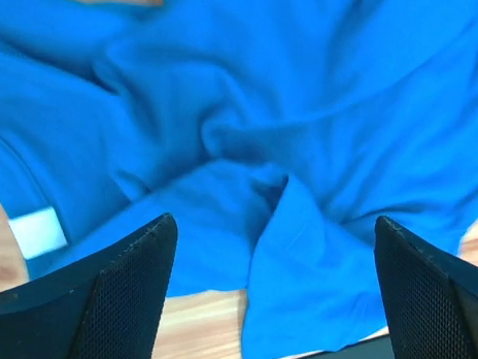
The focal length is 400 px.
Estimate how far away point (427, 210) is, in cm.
30.5
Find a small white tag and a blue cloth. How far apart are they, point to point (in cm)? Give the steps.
Small white tag: at (37, 231), depth ~ 23.8 cm
Blue cloth: at (357, 72), depth ~ 26.4 cm
Difference in the image plane ~ 22.1 cm
Depth difference = 26.4 - 23.8 = 2.6 cm
Total distance = sqrt(difference in the image plane**2 + depth difference**2) = sqrt(22.1**2 + 2.6**2) = 22.3 cm
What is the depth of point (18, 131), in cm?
22.4
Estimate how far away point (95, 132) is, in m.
0.23
